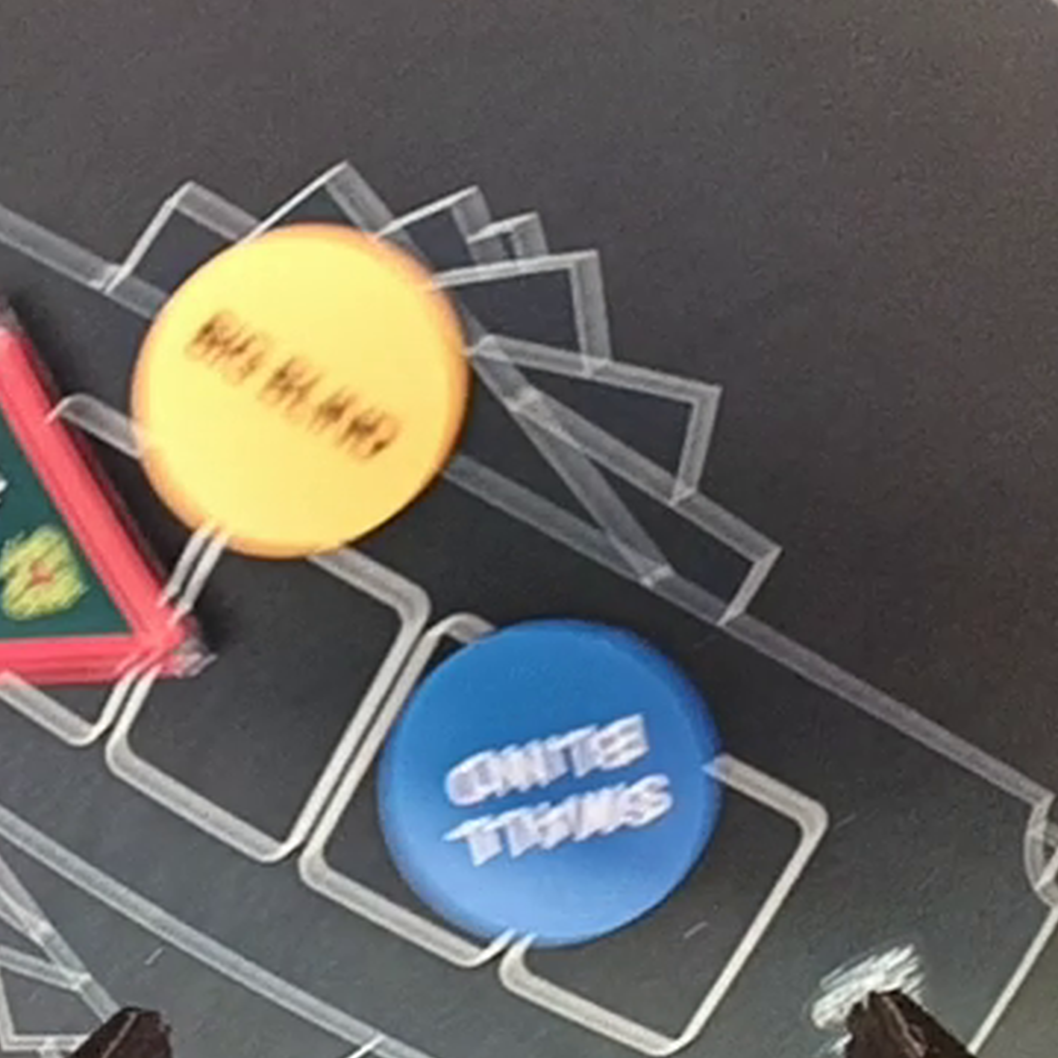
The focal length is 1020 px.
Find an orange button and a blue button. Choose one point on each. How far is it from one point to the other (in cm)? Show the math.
Orange button: at (301, 392), depth ≈ 14.9 cm
Blue button: at (551, 786), depth ≈ 14.8 cm
Gap in the image plane ≈ 7.0 cm
Depth gap = 14.9 - 14.8 = 0.1 cm
Distance = √(gap in the image plane² + depth gap²) = √(7.0² + 0.1²) = 7.0 cm
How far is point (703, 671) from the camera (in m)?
0.152
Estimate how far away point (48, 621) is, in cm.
14.8
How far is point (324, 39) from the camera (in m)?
0.154
